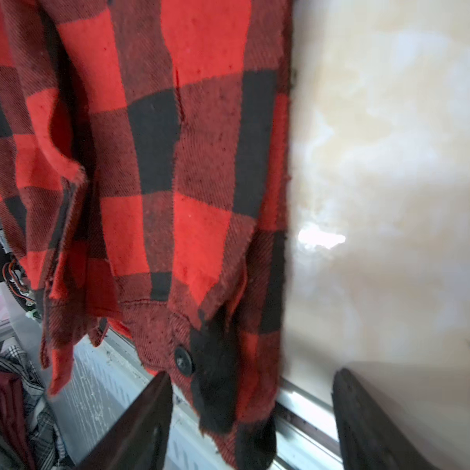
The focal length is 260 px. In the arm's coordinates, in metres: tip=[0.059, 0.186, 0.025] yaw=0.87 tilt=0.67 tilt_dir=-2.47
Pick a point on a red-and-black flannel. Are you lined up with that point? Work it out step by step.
Red-and-black flannel: pixel (127, 100)
Spot straight below the gripper: (265, 365)
Offset right in the image ≈ -0.077 m
Offset up in the image ≈ 0.092 m
Image right, in the arm's axes = (cos(yaw), sin(yaw)) = (cos(0.87), sin(0.87)) = (0.645, 0.764)
Image up, in the arm's axes = (-sin(yaw), cos(yaw)) = (-0.764, 0.645)
Move = offset right × image right + offset up × image up = -0.077 × (0.645, 0.764) + 0.092 × (-0.764, 0.645) = (-0.120, 0.001) m
Target = tip + move = (0.059, 0.186) + (-0.120, 0.001) = (-0.061, 0.187) m
Distance to move = √((-0.120)² + 0.001²) = 0.120 m
Lined up (within 0.02 m)? 0.120 ≥ 0.02, so no
